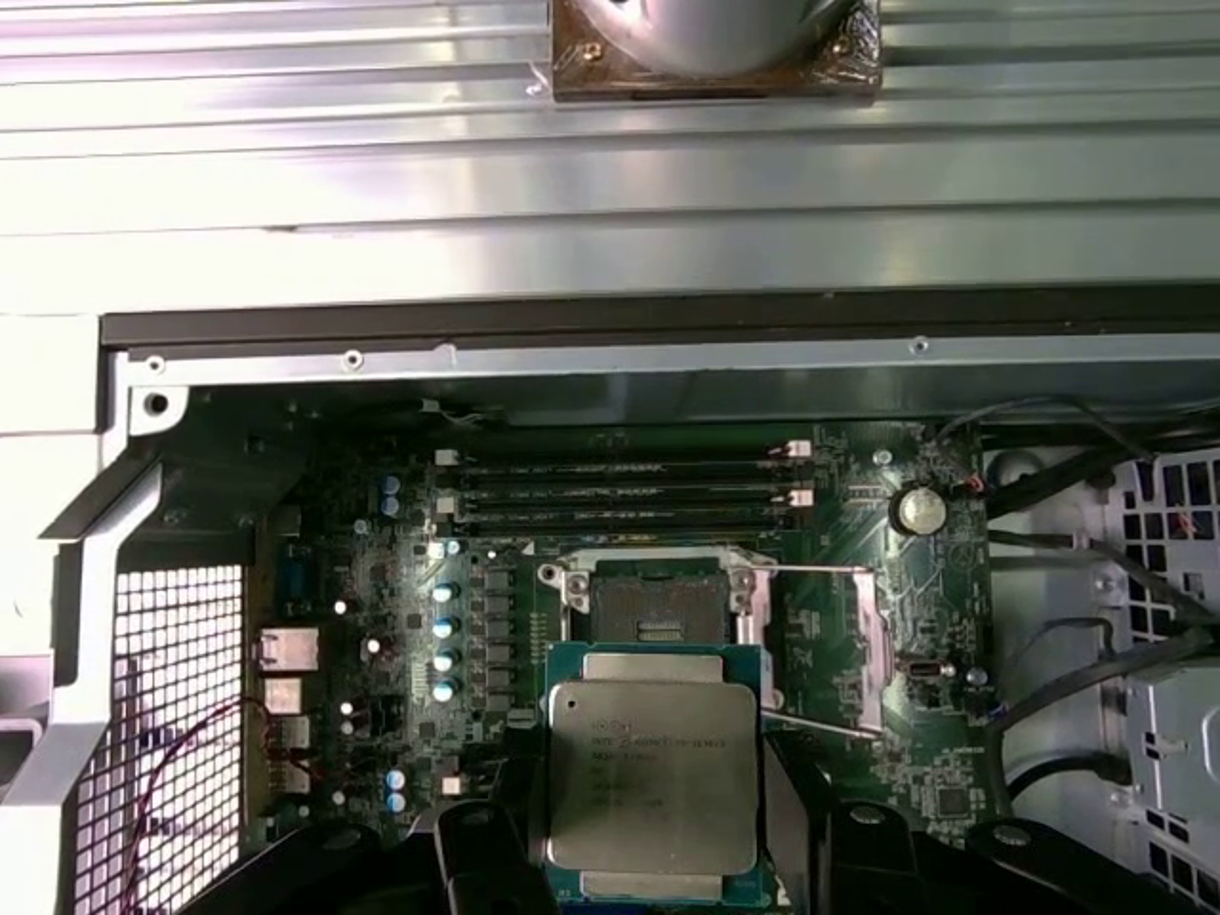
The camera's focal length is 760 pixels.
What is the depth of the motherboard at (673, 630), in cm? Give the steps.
True size ≈ 30.2 cm
Endpoints: (264, 629), (990, 632)
Size in pixels = √((990 − 264)² + (632 − 629)²) = 726 px
Distance = focal length × true size / size in pixels = 760 × 30.2 / 726 = 31.6 cm
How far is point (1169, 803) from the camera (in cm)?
23.6
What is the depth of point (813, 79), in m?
0.36
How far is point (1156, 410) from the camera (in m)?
0.32
